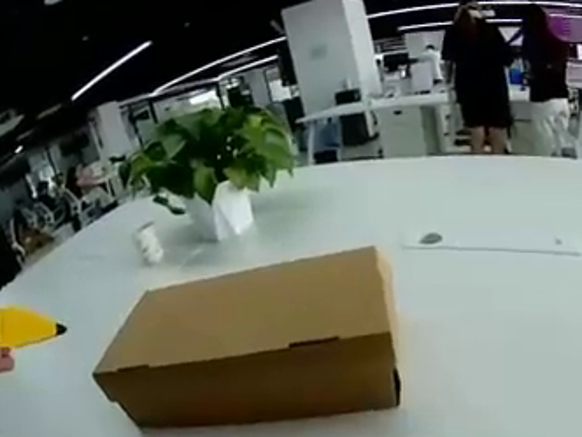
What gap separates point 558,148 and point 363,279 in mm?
2772

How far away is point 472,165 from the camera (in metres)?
0.920

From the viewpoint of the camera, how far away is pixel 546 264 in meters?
0.424

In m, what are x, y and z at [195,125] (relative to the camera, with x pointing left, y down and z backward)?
(0.181, -0.180, -0.674)

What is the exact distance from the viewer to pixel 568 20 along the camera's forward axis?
212.9 cm

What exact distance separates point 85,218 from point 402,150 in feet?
14.012

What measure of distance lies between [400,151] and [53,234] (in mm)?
4712

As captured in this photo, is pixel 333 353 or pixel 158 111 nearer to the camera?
pixel 333 353

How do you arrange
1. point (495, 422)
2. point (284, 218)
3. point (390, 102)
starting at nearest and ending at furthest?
point (495, 422)
point (284, 218)
point (390, 102)

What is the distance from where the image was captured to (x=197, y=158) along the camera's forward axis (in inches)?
28.69

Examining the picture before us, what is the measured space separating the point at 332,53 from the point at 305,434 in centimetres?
575.3

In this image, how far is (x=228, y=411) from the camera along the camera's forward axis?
31.3 centimetres

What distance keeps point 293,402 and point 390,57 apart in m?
6.743

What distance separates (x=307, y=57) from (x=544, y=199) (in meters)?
5.467

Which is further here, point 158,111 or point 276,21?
point 158,111

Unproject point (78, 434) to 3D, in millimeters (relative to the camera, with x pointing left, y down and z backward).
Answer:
(279, 248, -351)

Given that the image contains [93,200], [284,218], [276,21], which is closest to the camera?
[284,218]

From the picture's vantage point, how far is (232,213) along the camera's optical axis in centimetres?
82.1

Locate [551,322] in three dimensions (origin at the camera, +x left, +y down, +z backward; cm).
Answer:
(-28.5, 10.1, -32.2)

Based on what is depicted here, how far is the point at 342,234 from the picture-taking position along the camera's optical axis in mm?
684

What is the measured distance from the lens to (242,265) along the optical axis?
668mm

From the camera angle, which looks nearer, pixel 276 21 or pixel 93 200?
pixel 93 200

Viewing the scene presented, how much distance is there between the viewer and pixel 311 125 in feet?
14.495
